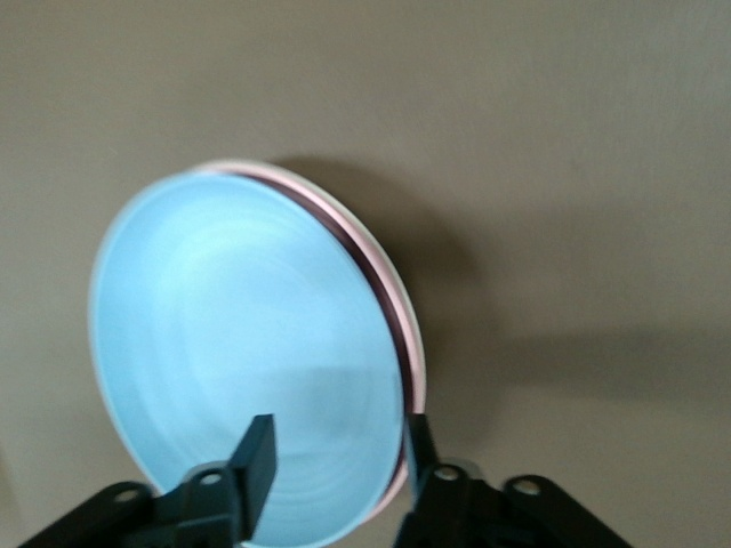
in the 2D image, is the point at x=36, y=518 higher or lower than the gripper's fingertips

lower

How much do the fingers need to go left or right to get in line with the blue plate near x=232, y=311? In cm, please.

left by 6

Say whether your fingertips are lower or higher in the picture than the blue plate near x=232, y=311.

lower

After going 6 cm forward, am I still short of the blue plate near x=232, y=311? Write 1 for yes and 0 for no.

1

